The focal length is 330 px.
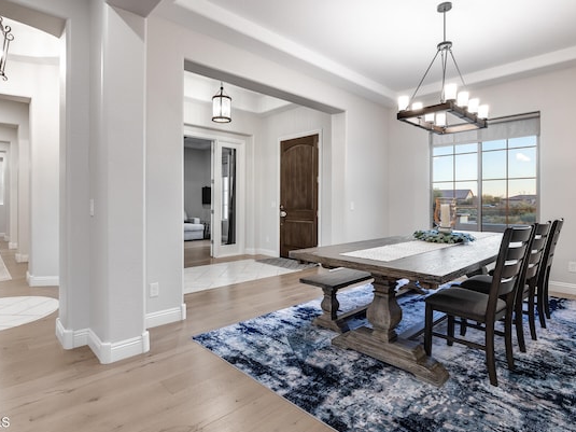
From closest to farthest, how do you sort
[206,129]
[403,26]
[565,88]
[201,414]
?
[201,414] < [403,26] < [565,88] < [206,129]

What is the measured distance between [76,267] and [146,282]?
0.58m

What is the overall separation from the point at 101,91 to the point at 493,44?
4.09 metres

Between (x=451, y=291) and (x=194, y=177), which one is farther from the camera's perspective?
(x=194, y=177)

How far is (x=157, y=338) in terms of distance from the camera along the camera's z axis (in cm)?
260

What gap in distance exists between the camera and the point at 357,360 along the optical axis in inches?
90.6

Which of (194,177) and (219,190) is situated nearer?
(219,190)

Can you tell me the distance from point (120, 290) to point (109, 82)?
139 cm

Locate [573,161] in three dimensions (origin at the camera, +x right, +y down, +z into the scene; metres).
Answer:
(3.47, -0.67, 4.13)

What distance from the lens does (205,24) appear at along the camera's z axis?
10.1 ft

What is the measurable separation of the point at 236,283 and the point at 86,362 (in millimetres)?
2288

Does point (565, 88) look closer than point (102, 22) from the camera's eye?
No

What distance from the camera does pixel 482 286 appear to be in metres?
2.61

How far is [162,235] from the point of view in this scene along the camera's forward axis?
2926 mm

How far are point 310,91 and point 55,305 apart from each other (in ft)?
12.7

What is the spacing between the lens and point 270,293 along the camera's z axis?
3944 mm

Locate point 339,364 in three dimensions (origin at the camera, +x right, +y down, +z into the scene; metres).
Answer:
(0.34, 0.99, 2.24)

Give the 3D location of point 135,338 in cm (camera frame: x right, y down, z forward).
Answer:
(-108, 86, 231)

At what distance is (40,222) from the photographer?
14.4 feet

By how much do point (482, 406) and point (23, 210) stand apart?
6.98 m

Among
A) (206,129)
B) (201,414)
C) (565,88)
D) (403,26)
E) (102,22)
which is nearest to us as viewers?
(201,414)

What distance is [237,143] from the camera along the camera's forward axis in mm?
6636

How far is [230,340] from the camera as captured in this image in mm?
2586
